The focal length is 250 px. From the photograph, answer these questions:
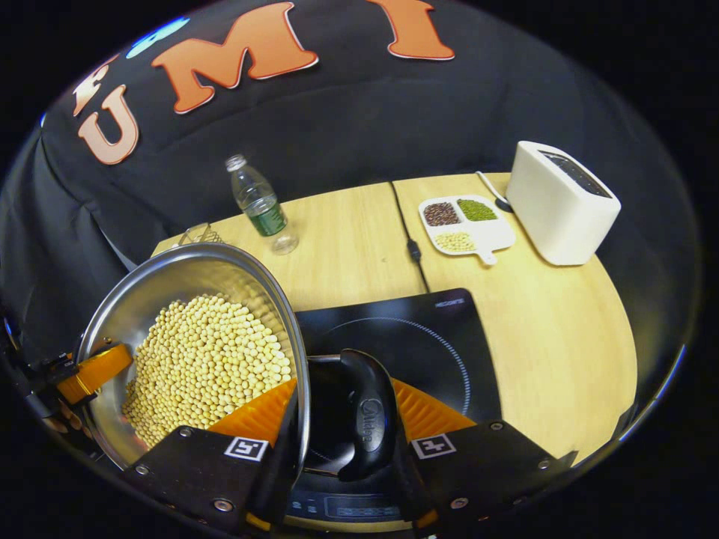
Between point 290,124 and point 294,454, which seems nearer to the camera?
point 294,454

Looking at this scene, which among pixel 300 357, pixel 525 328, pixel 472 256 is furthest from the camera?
pixel 472 256

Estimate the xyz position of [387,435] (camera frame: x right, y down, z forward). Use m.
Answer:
(0.014, 0.081, 0.080)

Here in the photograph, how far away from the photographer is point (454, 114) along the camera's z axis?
34.1 cm

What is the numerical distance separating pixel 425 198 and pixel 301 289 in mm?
276

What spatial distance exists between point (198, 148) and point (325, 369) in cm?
51.1

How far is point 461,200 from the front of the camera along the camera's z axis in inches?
14.23

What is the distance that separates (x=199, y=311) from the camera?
0.188 m

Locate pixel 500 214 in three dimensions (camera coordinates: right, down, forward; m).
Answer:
(0.226, -0.099, 0.325)

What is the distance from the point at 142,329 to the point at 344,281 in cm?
25.9

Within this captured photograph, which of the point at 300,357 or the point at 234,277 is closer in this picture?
the point at 300,357

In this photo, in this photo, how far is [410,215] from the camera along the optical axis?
0.373 metres

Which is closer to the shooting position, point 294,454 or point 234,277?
point 294,454

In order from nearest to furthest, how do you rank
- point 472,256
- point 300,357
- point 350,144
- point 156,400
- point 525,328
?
point 300,357
point 156,400
point 525,328
point 472,256
point 350,144

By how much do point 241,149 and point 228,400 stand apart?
479mm

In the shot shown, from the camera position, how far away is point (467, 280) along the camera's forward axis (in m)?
0.271

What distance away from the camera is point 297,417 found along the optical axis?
0.090 meters

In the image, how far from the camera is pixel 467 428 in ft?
0.214

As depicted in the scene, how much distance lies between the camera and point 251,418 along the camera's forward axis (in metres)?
0.079

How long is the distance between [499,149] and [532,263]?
32.9cm

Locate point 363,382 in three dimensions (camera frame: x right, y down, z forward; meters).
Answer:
(0.003, 0.065, 0.110)

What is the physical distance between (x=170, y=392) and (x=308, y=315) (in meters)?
0.179

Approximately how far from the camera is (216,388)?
0.151 m
